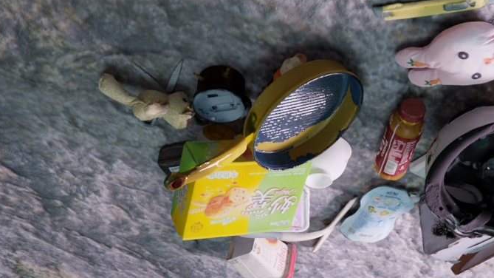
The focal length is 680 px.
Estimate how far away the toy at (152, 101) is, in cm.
106.5
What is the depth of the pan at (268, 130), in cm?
97.4
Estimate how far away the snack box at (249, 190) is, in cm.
113.4
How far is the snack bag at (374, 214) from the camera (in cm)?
135.3
